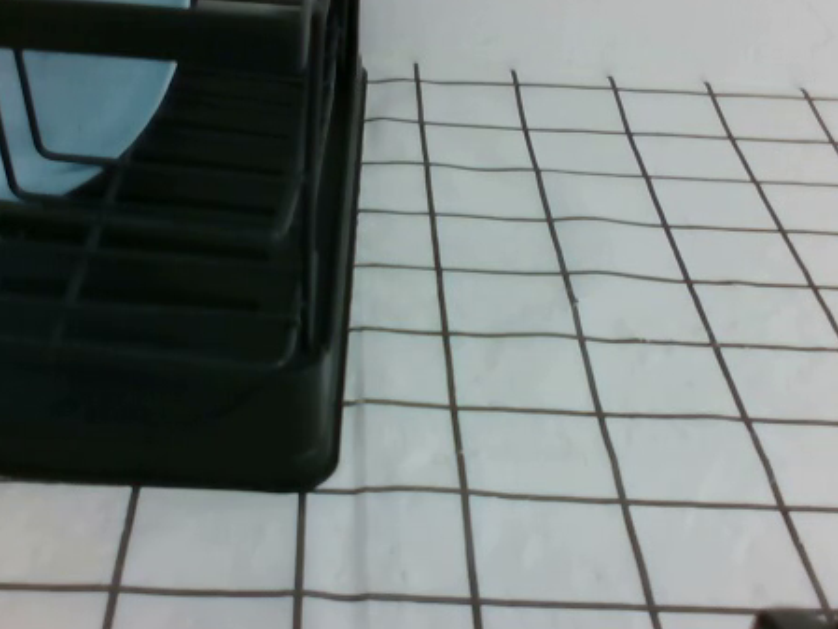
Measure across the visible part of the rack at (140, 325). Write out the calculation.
Real size ≈ 14.7 cm
Edge pixels: (74, 0), (74, 478)
Size in pixels = 478 - 0 = 478 px
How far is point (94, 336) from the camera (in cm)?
38.0
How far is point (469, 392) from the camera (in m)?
0.41
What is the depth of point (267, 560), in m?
0.34
